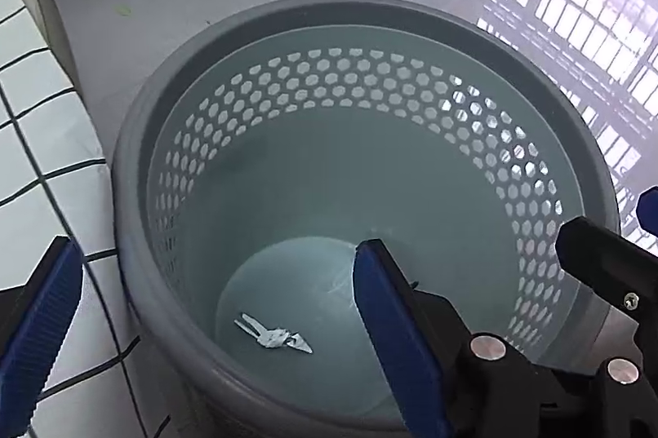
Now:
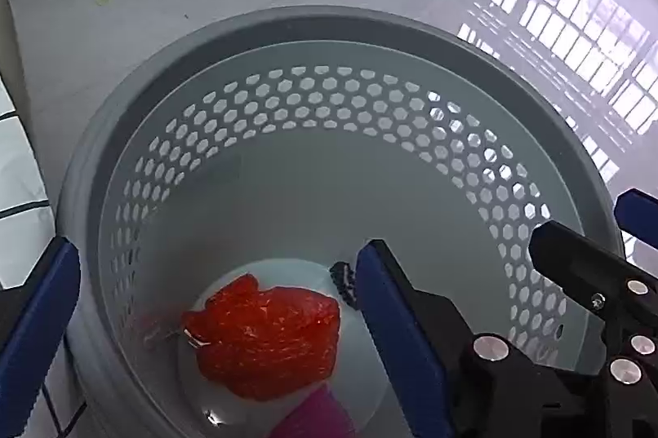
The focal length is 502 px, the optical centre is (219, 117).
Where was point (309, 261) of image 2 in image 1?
[337, 239]
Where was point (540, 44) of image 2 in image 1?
[556, 35]
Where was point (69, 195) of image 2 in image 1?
[122, 158]
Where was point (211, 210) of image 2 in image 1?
[242, 186]
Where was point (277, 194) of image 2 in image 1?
[303, 171]
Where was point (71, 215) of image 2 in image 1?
[124, 174]
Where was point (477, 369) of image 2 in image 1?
on the gripper
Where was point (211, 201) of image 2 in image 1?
[242, 178]
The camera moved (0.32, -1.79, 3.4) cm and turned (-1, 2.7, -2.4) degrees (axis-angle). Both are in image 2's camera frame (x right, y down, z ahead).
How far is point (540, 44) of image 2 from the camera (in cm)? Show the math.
Same point in image 1: (556, 35)
Lens distortion: too large to triangulate
Depth by eye ≈ 133.8 cm
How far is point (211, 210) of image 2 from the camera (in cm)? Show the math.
Same point in image 1: (242, 186)
Lens distortion: small
With the camera's turn undone = (242, 186) rotated by (1, -2.7, 2.4) degrees = (216, 177)
Disparity in y = 177 − 210 = -33 px
Pixels from centre = 177 − 117 = 60 px
Depth = (focal length × move down − pixels from centre × move ahead) ÷ disparity = (502 × (-1.79) − 60 × 3.4) ÷ (-33) = (-898.58 − 204) ÷ (-33) = -1102.58 ÷ (-33) = 33.4 cm
